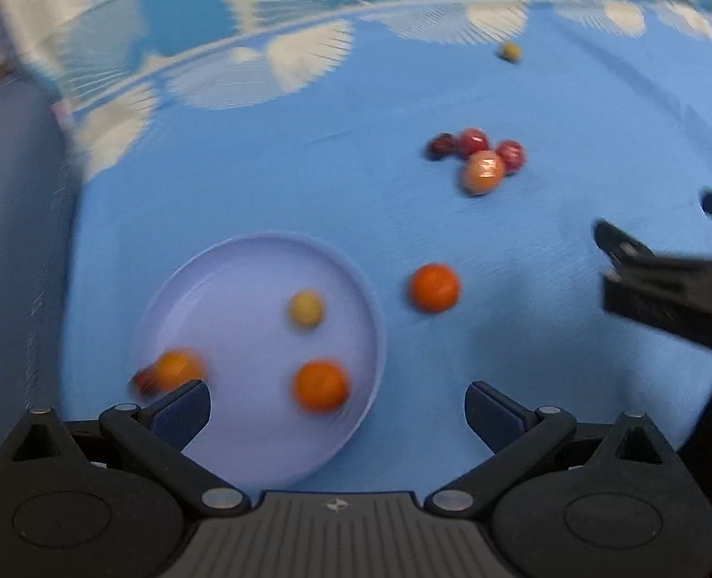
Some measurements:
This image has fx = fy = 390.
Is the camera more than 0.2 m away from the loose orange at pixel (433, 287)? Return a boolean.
True
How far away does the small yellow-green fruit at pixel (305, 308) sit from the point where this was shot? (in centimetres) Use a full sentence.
From the lens, the small yellow-green fruit at pixel (305, 308) is about 28.4 cm away.
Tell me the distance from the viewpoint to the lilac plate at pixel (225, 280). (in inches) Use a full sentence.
In this image, the depth of the lilac plate at pixel (225, 280) is roughly 12.4 in.
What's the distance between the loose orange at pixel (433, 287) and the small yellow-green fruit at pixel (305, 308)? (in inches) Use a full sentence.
From the loose orange at pixel (433, 287) to the small yellow-green fruit at pixel (305, 308) it is 3.7 in.
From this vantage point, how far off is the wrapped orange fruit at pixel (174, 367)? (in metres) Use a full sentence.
In camera coordinates, the wrapped orange fruit at pixel (174, 367) has a depth of 0.255 m.
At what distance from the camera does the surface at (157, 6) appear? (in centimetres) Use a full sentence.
The surface at (157, 6) lies at roughly 38.2 cm from the camera.
